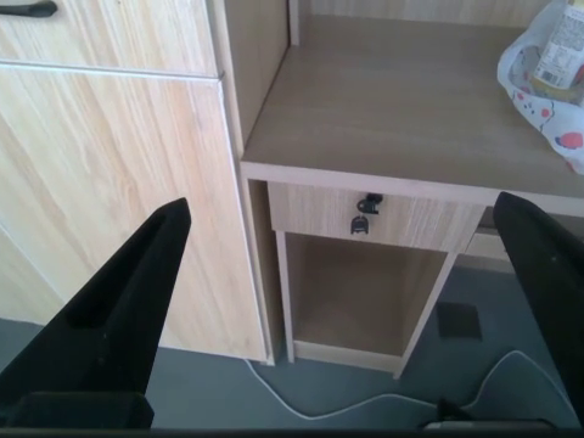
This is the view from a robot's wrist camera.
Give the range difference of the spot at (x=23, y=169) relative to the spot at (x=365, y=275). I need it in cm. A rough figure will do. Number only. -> -46
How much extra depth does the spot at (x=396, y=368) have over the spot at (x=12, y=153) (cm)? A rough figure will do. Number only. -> 40
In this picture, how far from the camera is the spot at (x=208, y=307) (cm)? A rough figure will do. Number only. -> 76
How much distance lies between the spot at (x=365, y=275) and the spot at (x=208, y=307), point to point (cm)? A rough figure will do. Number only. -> 43
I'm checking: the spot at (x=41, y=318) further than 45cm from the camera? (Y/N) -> Y
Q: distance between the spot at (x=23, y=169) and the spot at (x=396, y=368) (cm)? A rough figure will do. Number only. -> 83
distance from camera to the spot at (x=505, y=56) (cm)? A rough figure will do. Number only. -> 56
